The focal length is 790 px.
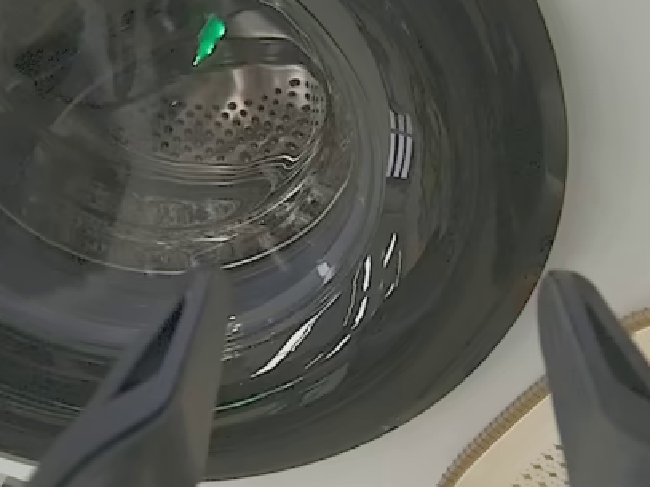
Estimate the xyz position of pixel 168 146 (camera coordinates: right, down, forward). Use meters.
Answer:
(-0.094, -0.058, 0.478)

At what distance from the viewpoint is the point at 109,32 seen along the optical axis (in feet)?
1.40

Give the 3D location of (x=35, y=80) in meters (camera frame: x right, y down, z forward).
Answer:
(-0.162, -0.091, 0.444)

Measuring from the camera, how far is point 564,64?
1.315 ft

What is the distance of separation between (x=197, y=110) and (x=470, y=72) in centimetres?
17.6

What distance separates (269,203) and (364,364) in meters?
0.11

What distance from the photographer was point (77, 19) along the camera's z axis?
0.42m

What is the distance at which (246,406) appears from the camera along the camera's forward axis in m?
0.51

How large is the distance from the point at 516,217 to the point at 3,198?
0.997ft

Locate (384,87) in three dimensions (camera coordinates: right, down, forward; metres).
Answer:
(0.031, -0.082, 0.411)

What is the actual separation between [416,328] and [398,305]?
0.02 metres

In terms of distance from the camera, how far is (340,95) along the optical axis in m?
0.44

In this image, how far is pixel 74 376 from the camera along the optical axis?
510 mm

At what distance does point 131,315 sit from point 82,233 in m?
0.06

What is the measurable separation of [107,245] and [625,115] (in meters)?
0.32

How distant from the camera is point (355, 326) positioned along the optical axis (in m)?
0.47

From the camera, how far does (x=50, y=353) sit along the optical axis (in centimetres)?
50.9

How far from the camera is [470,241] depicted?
16.63 inches
